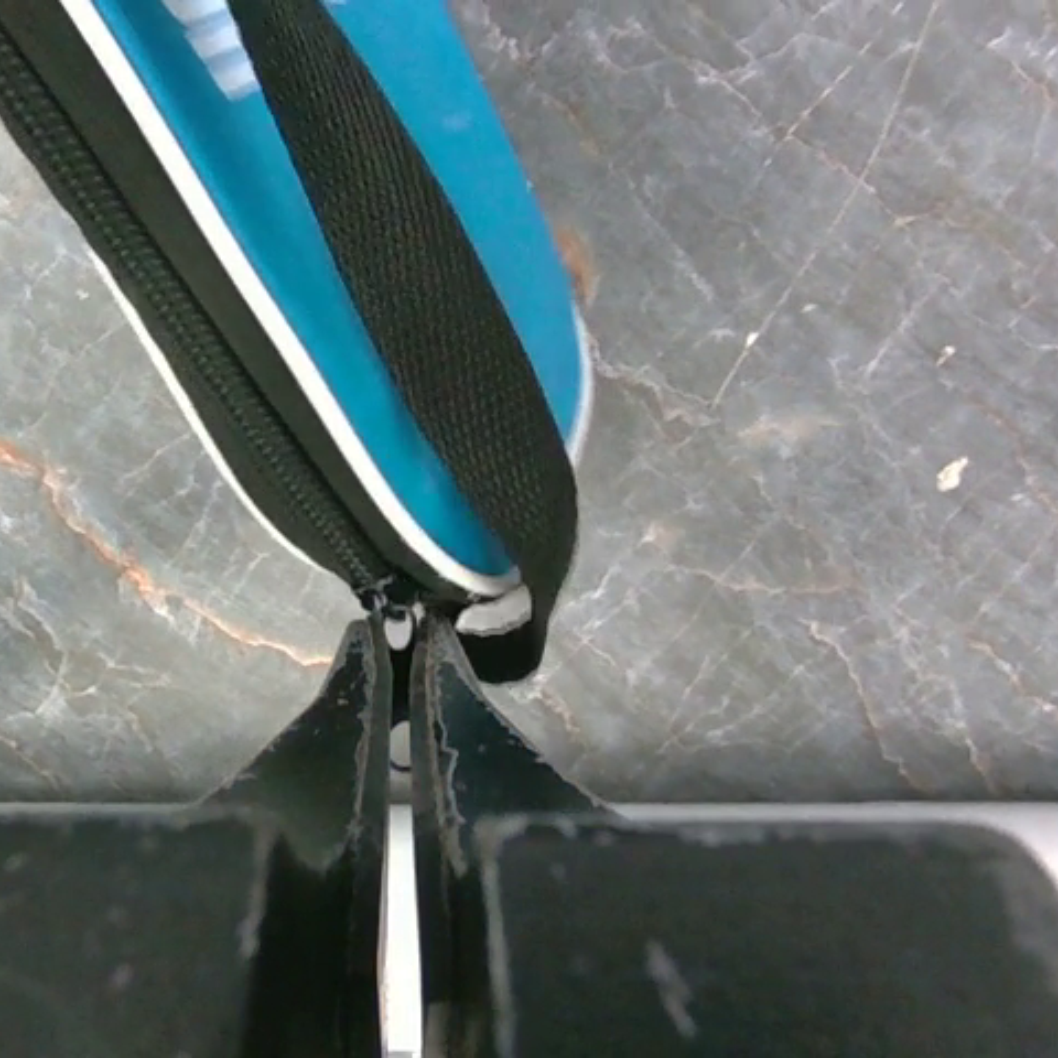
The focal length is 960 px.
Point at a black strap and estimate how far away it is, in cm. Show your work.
Pixel: (424, 296)
Opposite edges: (373, 340), (497, 295)
Size in the image = √((497 − 373)² + (340 − 295)²) = 132 px
Physical size ≈ 2.0 cm
Depth = focal length × physical size ÷ size in the image = 960 × 2.0 ÷ 132 = 14.5 cm
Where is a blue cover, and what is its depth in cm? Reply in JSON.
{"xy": [247, 153], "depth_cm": 13.2}
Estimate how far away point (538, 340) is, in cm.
15.3
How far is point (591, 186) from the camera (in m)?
0.242
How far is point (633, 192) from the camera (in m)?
0.242
